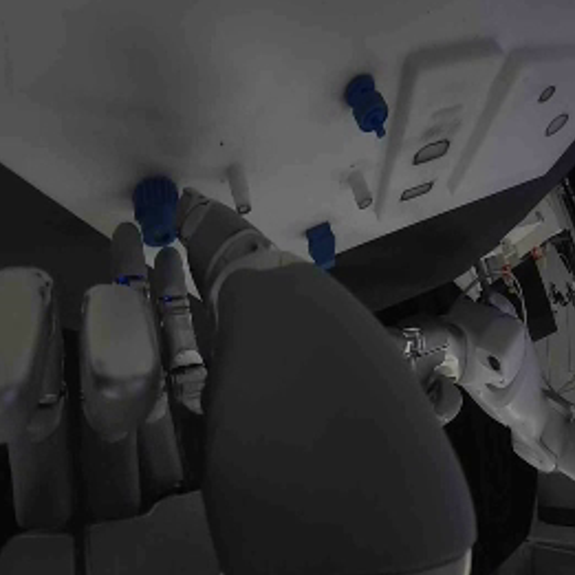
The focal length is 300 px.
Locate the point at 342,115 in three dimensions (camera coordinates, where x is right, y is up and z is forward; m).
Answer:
(0.027, 0.063, 0.129)

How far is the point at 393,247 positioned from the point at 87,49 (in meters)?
0.30

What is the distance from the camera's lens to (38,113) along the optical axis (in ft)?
0.23

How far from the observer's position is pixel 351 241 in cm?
25.6

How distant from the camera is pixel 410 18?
92mm

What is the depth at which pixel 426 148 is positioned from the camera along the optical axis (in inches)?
6.12

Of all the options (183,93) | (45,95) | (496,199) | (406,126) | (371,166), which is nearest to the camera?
(45,95)

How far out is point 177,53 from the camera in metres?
0.08

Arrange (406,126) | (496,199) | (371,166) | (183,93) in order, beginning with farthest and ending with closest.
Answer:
1. (496,199)
2. (371,166)
3. (406,126)
4. (183,93)

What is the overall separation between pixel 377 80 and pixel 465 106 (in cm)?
5.8

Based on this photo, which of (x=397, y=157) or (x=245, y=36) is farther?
(x=397, y=157)

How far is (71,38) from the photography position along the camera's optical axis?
5.8cm

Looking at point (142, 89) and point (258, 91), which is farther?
point (258, 91)

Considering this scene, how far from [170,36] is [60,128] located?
0.156 ft

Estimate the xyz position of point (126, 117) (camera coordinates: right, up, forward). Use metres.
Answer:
(-0.056, 0.050, 0.089)

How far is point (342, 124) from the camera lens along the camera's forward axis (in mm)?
134

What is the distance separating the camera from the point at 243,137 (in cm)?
12.1

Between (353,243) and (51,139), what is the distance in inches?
9.19

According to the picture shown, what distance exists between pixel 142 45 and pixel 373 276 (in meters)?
0.35

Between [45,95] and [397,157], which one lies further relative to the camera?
[397,157]

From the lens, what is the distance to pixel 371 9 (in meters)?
0.09

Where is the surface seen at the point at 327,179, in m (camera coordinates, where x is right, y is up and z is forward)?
(0.024, 0.050, 0.169)

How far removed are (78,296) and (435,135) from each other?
0.804 ft
